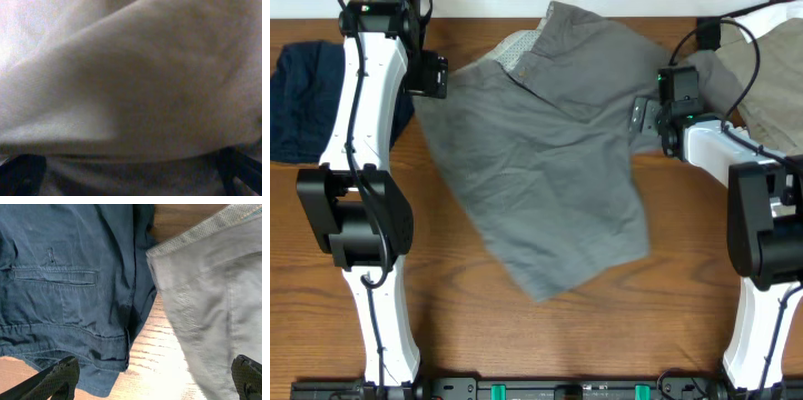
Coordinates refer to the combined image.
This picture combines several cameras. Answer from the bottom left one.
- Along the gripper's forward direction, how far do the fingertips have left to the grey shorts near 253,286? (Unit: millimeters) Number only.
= 111
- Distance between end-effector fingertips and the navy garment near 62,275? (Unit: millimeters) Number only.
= 169
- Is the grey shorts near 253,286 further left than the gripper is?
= no
